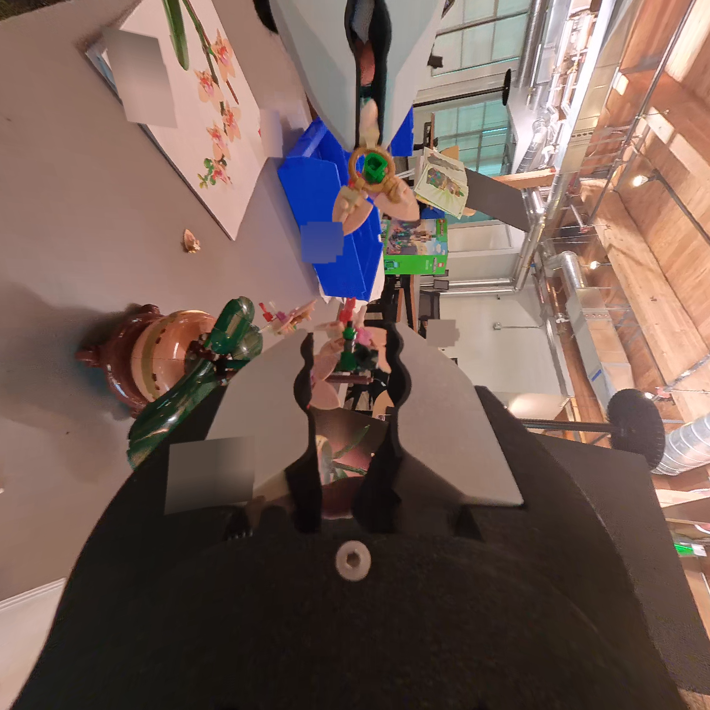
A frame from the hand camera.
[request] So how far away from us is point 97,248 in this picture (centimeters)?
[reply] I'd estimate 22.5 cm.
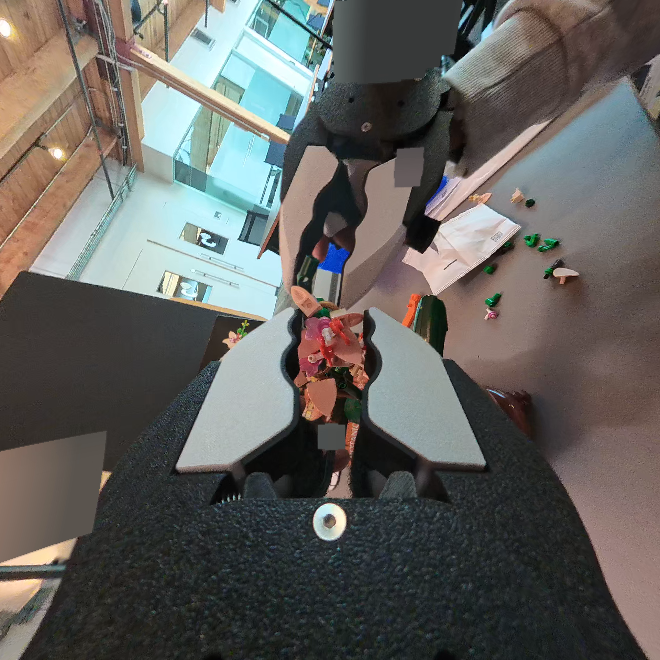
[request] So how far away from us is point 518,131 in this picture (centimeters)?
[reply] I'd estimate 20.0 cm.
